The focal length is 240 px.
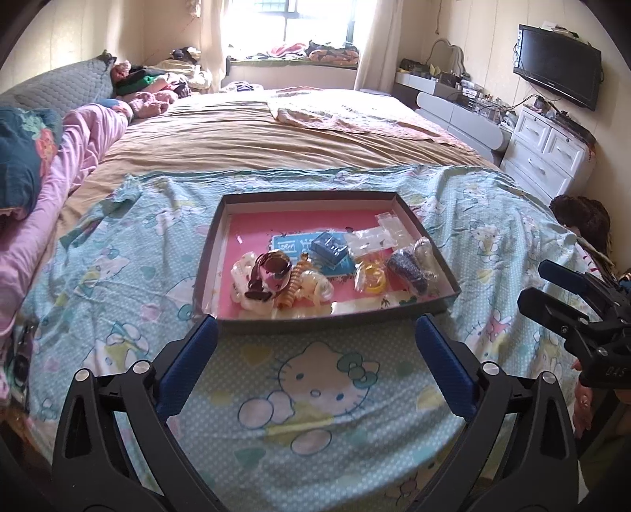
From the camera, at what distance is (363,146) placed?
2.147ft

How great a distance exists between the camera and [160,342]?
21.7 cm

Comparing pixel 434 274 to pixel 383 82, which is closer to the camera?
pixel 434 274

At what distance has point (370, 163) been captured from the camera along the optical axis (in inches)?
22.54

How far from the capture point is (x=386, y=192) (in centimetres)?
40.9

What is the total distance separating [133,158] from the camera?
1.879 feet

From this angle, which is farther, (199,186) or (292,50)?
(292,50)

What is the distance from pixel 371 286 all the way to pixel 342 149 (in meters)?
0.470

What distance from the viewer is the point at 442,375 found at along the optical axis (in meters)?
0.079

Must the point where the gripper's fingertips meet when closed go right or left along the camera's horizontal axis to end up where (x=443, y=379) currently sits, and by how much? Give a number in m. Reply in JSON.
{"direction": "right", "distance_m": 0.051}

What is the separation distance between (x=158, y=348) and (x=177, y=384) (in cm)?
19.9

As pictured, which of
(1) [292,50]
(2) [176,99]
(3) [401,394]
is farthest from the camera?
(1) [292,50]

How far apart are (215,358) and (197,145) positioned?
0.645 m

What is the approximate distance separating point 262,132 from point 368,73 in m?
2.320

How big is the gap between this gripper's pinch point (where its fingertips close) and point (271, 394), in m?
0.126

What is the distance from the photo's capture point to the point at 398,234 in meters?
0.346

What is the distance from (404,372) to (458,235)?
275 mm

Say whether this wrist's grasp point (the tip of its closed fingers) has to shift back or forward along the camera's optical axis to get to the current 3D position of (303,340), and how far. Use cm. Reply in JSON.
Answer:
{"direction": "forward", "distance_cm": 11.4}

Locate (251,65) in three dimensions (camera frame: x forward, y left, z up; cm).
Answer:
(205.2, 71.6, 207.4)

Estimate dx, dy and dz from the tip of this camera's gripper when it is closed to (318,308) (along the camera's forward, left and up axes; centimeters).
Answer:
(14.0, -0.4, -3.1)

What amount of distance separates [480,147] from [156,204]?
187.2 centimetres

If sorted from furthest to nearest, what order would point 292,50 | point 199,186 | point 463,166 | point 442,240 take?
point 292,50 > point 463,166 > point 199,186 > point 442,240

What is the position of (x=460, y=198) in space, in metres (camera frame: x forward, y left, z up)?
(0.487, -0.341, 0.125)

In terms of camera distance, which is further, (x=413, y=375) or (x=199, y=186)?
(x=199, y=186)

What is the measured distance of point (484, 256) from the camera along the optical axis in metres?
0.358

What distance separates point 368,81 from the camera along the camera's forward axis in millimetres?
2235

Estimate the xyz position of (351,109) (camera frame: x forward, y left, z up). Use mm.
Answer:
(988, -171, 665)
